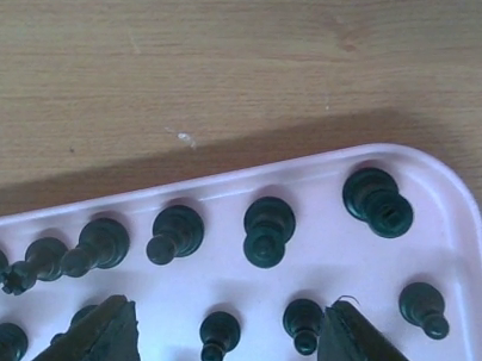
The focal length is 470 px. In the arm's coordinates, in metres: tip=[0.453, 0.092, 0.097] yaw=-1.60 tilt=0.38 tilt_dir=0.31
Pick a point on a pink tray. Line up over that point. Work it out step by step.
Pink tray: at (443, 250)
Going straight down, the gripper lands at: (252, 260)
Gap right in the image ≈ 0.065 m
Gap up in the image ≈ -0.005 m, after correcting for the viewing angle (in raw pixels, the point is above the landing spot)
Image right, in the arm's axes = (cos(yaw), sin(yaw)) = (cos(-1.60), sin(-1.60)) = (-0.029, -1.000)
Image up, in the arm's axes = (-sin(yaw), cos(yaw)) = (1.000, -0.029)
Move = gap right × image right + gap up × image up = 0.065 × (-0.029, -1.000) + (-0.005) × (1.000, -0.029) = (-0.007, -0.065) m
New position = tip + move = (0.453, 0.092) + (-0.007, -0.065) = (0.446, 0.027) m
Distance to move = √((-0.007)² + (-0.065)²) = 0.065 m
Lined up already (within 0.02 m)? 0.065 ≥ 0.02, so no
